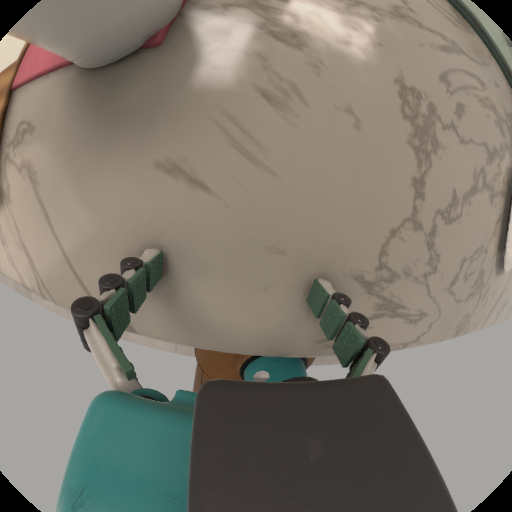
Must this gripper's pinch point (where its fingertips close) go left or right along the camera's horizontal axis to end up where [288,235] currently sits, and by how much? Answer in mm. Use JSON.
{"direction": "right", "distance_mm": 36}

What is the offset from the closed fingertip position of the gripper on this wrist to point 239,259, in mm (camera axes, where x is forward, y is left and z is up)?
(-5, -1, 14)

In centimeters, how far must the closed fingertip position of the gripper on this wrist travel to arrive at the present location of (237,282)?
0.4

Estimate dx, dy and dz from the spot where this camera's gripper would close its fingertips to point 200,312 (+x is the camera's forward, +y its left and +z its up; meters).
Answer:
(0.009, 0.033, -0.030)

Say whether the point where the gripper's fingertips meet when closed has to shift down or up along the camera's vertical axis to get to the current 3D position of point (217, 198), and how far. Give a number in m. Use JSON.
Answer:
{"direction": "up", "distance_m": 0.054}

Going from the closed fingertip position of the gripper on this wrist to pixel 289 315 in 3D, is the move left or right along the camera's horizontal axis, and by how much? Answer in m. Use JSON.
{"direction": "right", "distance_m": 0.042}

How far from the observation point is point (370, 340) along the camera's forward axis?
0.088m

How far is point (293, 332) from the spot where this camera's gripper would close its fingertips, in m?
0.077

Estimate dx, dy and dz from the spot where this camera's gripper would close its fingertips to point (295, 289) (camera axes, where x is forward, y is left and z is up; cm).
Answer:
(0.9, -4.4, -1.0)

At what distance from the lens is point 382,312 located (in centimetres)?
18.1

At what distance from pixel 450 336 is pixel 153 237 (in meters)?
0.513

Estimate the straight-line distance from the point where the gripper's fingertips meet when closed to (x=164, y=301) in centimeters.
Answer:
6.6

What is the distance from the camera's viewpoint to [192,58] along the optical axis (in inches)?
3.34

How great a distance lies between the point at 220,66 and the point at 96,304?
155mm

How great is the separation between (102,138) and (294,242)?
0.164 meters

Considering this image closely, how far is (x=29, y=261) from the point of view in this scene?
121 millimetres

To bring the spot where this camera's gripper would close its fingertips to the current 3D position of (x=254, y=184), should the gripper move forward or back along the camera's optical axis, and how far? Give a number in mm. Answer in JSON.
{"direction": "back", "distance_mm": 24}

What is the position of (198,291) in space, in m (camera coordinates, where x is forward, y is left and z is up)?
(0.150, 0.044, -0.027)

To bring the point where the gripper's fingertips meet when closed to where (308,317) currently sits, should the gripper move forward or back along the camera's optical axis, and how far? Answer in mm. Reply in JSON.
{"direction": "forward", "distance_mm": 22}

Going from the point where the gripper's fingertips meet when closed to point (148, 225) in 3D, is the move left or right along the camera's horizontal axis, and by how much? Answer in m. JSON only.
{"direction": "left", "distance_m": 0.063}
